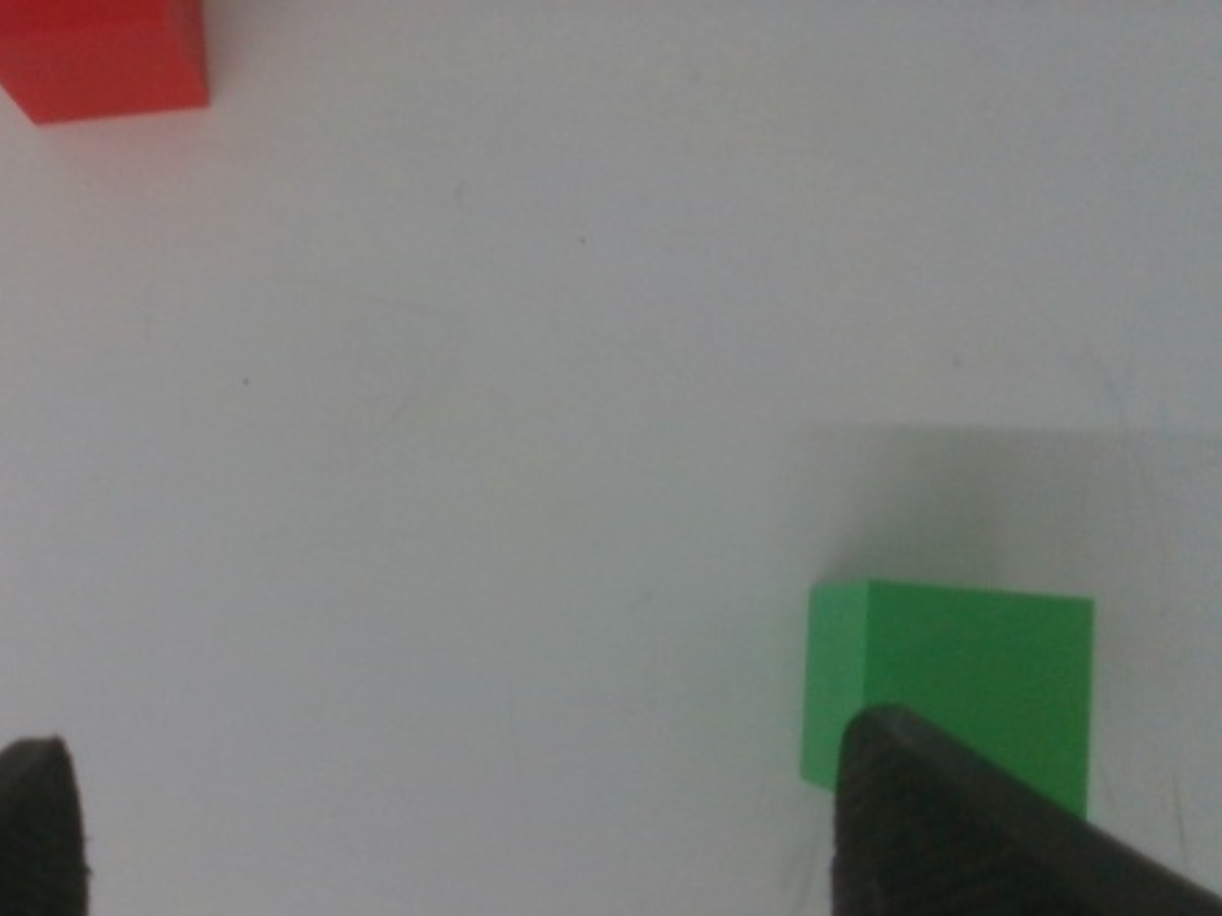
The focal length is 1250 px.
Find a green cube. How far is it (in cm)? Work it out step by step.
Pixel: (953, 691)
Endpoints: (803, 682), (1091, 708)
Apparent size = √((1091 - 803)² + (708 - 682)²) = 289 px
Actual size ≈ 6.6 cm
Depth = focal length × actual size / apparent size = 1250 × 6.6 / 289 = 28.5 cm
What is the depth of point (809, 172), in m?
0.348
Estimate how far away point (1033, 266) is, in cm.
33.8
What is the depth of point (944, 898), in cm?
9.6
